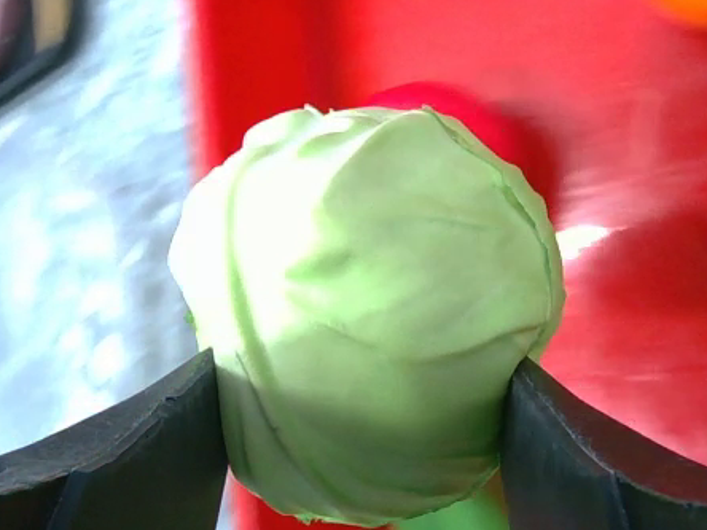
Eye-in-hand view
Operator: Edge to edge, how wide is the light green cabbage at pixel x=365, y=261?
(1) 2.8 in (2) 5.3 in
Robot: (1)
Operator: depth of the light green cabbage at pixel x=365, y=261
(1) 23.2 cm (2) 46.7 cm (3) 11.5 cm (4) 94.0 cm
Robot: (3)
